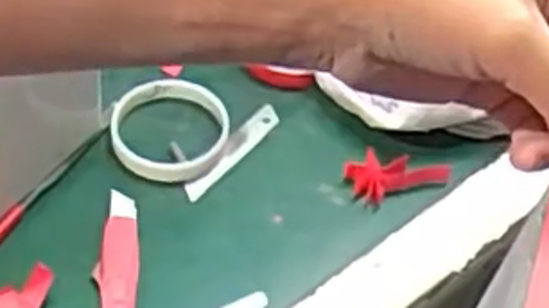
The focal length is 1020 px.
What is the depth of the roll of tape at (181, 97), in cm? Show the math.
Edge pixels: (108, 131), (230, 131)
Physical size ≈ 8.8 cm
Apparent size = 230 − 108 = 122 px
Depth = focal length × physical size ÷ apparent size = 1020 × 8.8 ÷ 122 = 73.6 cm
